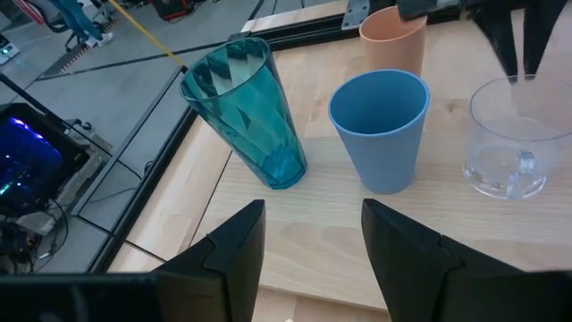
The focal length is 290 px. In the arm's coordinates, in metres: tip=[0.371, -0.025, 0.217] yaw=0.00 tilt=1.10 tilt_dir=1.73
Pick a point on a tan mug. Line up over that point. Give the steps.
Tan mug: at (396, 53)
Where the gripper would land: below the image
Offset right in the image ≈ 0.090 m
Offset up in the image ≈ 0.263 m
Image right, in the arm's axes = (cos(yaw), sin(yaw)) = (cos(0.00), sin(0.00)) = (1.000, 0.000)
Image up, in the arm's axes = (-sin(yaw), cos(yaw)) = (0.000, 1.000)
Move = offset right × image right + offset up × image up = 0.090 × (1.000, 0.000) + 0.263 × (0.000, 1.000) = (0.090, 0.263) m
Target = tip + move = (0.371, -0.025) + (0.090, 0.263) = (0.461, 0.238) m
Distance to move = √(0.090² + 0.263²) = 0.278 m
Lined up already (within 0.02 m)? 0.278 ≥ 0.02, so no
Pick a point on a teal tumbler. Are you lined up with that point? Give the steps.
Teal tumbler: at (233, 67)
Where the gripper would land: below the image
Offset right in the image ≈ -0.082 m
Offset up in the image ≈ 0.214 m
Image right, in the arm's axes = (cos(yaw), sin(yaw)) = (cos(0.00), sin(0.00)) = (1.000, 0.000)
Image up, in the arm's axes = (-sin(yaw), cos(yaw)) = (0.000, 1.000)
Move = offset right × image right + offset up × image up = -0.082 × (1.000, 0.000) + 0.214 × (0.000, 1.000) = (-0.082, 0.214) m
Target = tip + move = (0.371, -0.025) + (-0.082, 0.214) = (0.289, 0.189) m
Distance to move = √((-0.082)² + 0.214²) = 0.229 m
Lined up (within 0.02 m)? 0.229 ≥ 0.02, so no
